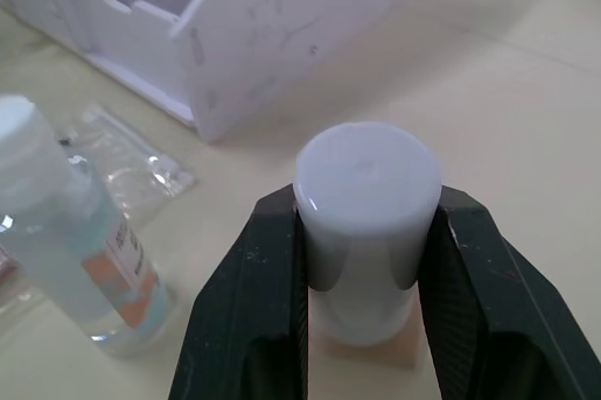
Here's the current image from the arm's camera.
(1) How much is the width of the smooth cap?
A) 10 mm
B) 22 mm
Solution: B)
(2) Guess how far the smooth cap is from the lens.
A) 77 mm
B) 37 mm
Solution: A)
